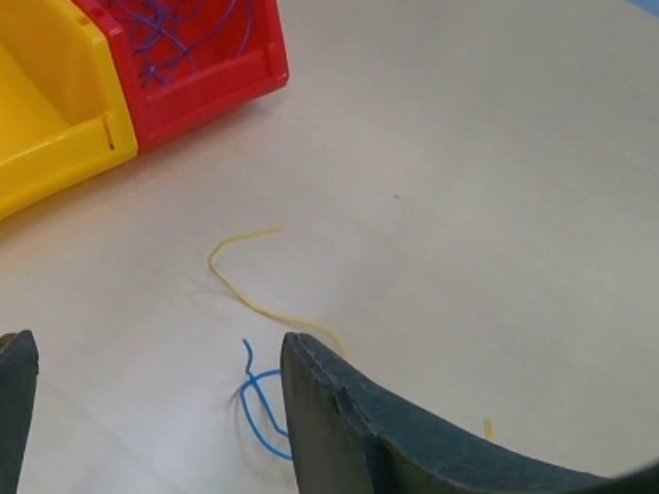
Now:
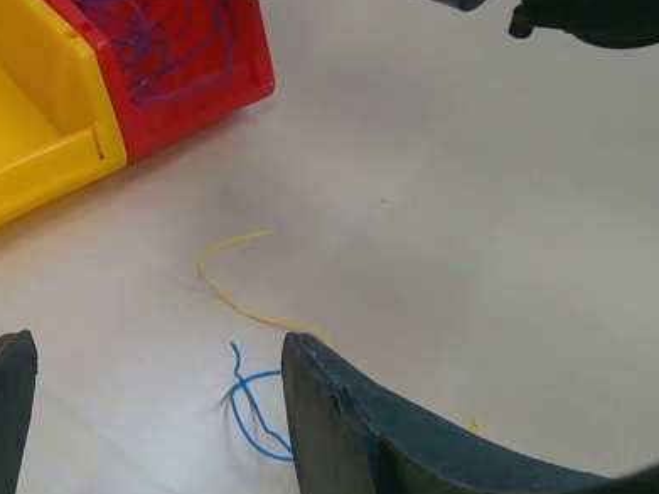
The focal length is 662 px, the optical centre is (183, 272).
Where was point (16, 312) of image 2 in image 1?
[22, 305]
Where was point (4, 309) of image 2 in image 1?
[10, 301]
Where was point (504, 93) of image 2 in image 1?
[522, 87]
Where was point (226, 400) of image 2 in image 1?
[236, 398]
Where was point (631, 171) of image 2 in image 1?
[650, 168]
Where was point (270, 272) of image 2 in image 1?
[282, 267]
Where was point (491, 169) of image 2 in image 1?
[508, 165]
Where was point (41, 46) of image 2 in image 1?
[51, 32]
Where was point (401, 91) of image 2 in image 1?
[417, 84]
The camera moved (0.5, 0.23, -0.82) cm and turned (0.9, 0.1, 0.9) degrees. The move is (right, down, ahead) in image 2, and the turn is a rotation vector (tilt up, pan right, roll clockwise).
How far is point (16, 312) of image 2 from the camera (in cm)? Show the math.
Match in image 1: (22, 305)
Lens distortion: small
Without the rotation = (22, 305) rotated by (-0.9, -0.1, -0.9) degrees = (21, 318)
Disparity in y = 318 - 312 = 6 px, too small to triangulate
Depth by eye: about 35.7 cm
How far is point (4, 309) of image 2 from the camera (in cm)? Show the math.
Match in image 1: (10, 301)
Lens distortion: small
Without the rotation = (10, 301) rotated by (-0.9, -0.1, -0.9) degrees = (9, 314)
Disparity in x = 9 - 4 = 5 px, too small to triangulate
Depth by eye: about 35.7 cm
